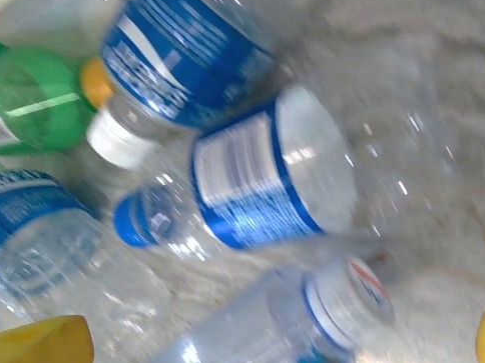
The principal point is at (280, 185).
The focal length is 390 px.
Give the blue label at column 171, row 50's coordinates in the camera frame, in millimeters, with axes x right, y down, z forward. (-41, -50, 145)
